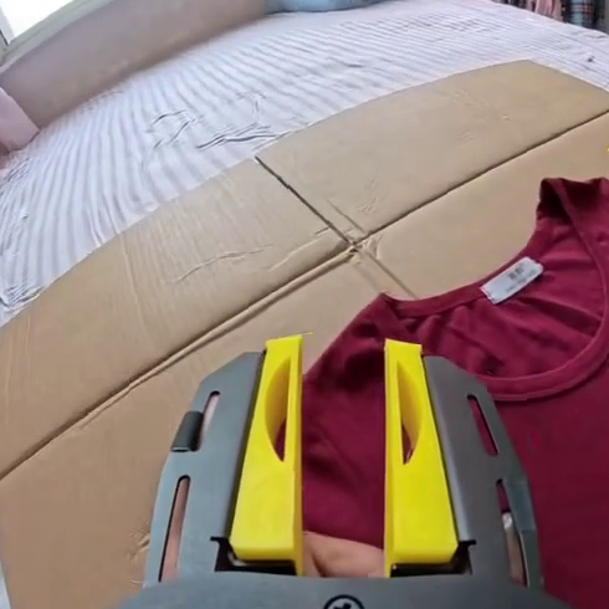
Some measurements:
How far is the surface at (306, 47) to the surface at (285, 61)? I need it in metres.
0.152 m
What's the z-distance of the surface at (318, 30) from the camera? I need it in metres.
1.296 m
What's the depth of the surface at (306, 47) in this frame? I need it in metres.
1.134 m
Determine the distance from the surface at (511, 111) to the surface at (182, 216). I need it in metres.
0.640 m
